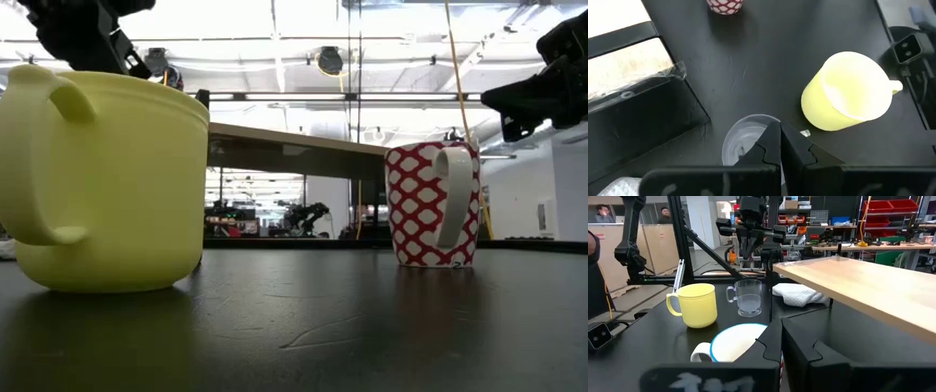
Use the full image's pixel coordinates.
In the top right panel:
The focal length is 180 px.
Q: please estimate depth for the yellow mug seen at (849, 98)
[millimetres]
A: about 256mm
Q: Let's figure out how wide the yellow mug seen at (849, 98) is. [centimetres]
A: about 8.0cm
